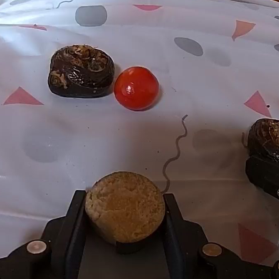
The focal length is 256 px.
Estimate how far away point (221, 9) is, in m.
0.298
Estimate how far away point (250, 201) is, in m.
0.128
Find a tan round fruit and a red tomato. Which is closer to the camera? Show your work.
Tan round fruit: at (124, 205), depth ~ 9.9 cm
Red tomato: at (136, 88), depth ~ 15.7 cm
Depths: 9.9 < 15.7
Closer to the camera: tan round fruit
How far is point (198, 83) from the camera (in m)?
0.195
